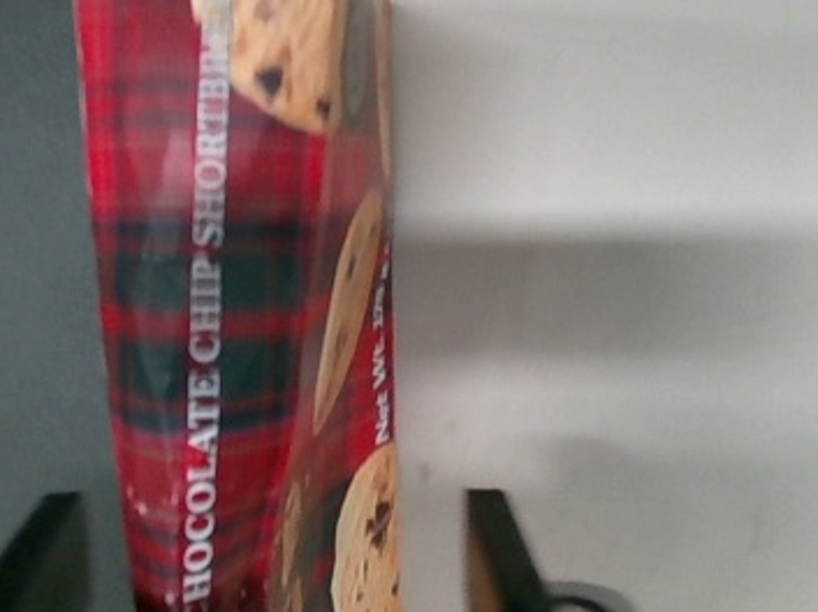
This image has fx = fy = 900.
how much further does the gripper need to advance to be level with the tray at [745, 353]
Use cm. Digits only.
4.9
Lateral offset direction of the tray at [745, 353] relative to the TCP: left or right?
right
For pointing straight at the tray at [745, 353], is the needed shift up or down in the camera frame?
up
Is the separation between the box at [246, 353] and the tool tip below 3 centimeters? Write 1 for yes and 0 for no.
0
